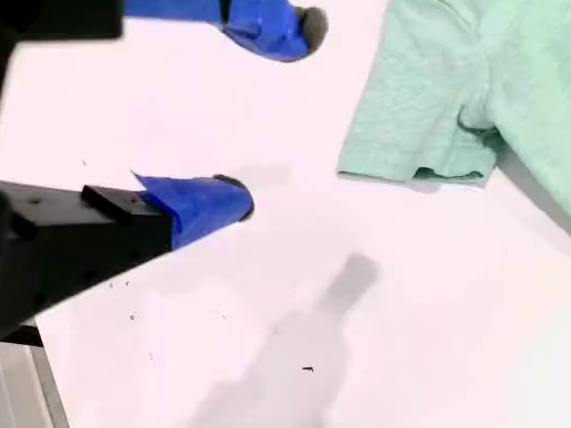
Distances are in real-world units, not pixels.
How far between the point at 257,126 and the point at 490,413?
0.177 metres

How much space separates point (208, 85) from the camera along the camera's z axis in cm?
28.5

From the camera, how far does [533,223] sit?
16.6 cm

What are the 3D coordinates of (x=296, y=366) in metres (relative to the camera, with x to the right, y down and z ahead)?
(0.005, 0.073, 0.207)

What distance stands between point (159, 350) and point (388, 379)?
0.131 metres

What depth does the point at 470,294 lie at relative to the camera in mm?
173

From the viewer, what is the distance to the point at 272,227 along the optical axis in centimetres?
23.3

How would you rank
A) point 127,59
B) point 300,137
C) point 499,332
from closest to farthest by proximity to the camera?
1. point 499,332
2. point 300,137
3. point 127,59

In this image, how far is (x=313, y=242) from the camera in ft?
0.713

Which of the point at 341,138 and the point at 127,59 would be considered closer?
the point at 341,138

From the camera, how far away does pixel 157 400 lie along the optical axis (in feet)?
0.818

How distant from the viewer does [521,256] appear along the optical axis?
16.6 centimetres

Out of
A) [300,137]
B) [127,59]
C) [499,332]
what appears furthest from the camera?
[127,59]

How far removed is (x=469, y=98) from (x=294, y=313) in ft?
0.401

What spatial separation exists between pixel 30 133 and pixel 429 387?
1.224ft

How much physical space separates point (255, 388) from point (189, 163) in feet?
0.463

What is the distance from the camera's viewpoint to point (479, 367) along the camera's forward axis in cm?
16.6

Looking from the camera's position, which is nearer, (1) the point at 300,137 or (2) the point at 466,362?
(2) the point at 466,362

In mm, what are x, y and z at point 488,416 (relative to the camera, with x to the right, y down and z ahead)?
(68, 75, 161)

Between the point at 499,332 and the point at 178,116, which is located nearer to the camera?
the point at 499,332

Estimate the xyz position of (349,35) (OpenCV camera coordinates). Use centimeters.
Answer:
(3.1, -9.4, 23.1)

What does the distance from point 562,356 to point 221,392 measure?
0.146m

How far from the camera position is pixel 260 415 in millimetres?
212
